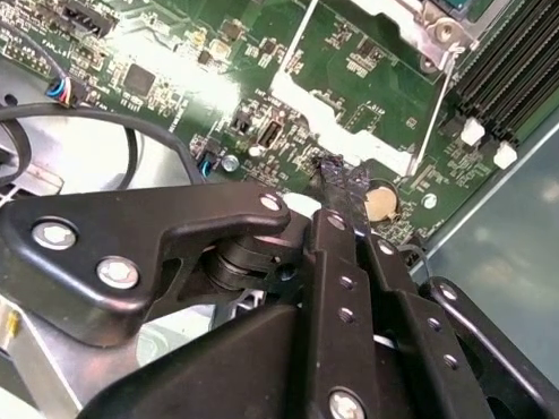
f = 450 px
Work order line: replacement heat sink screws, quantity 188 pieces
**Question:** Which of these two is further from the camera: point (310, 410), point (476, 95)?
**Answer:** point (476, 95)

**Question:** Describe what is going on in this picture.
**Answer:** A black robotic gripper with shiny screws reaches in over a green circuit board full of small electronic components. There are long dark slots at the upper right, a metal frame along the top, and dark cables on the left. Light reflects brightly off part of the board.

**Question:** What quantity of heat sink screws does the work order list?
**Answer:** 188 pieces

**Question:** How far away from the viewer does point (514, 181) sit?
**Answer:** roughly 20.5 cm

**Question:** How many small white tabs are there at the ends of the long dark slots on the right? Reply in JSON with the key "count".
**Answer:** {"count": 2}

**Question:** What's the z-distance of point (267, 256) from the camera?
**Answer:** roughly 11.1 cm

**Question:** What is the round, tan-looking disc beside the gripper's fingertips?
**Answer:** A coin cell battery

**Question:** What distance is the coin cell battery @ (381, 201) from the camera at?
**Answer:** roughly 22.0 cm

